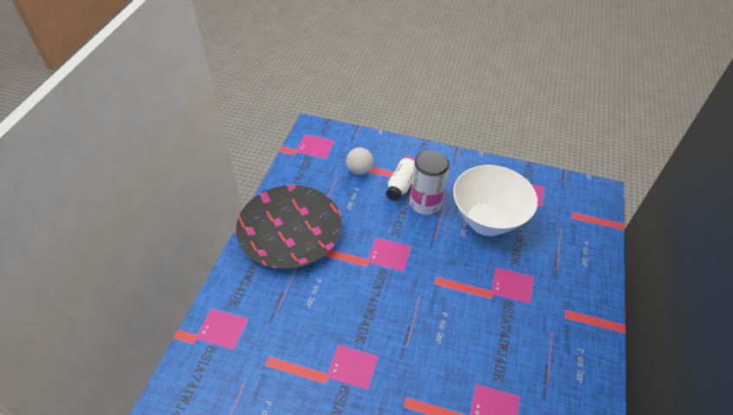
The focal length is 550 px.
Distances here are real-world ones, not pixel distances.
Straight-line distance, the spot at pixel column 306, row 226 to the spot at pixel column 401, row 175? 22 centimetres.
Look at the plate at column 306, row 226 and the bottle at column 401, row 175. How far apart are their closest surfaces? 10 centimetres.
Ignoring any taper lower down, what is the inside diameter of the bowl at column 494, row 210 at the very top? 15 centimetres.
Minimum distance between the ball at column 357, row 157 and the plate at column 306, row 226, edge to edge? 8 centimetres.
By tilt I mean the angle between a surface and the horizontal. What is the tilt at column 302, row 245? 0°.
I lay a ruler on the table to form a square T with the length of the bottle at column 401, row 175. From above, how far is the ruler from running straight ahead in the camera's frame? 65°.
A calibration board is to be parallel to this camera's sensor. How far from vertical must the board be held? 50°.
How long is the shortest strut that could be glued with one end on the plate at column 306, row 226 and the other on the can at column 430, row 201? 15 centimetres.
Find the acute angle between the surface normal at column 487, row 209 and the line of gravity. 0°.
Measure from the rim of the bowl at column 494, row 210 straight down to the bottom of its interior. 7 centimetres.
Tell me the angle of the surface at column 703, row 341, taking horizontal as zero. 90°.
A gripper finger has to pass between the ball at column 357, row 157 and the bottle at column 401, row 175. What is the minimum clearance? 5 centimetres.
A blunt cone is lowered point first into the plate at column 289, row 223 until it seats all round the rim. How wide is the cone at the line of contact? 20 centimetres.
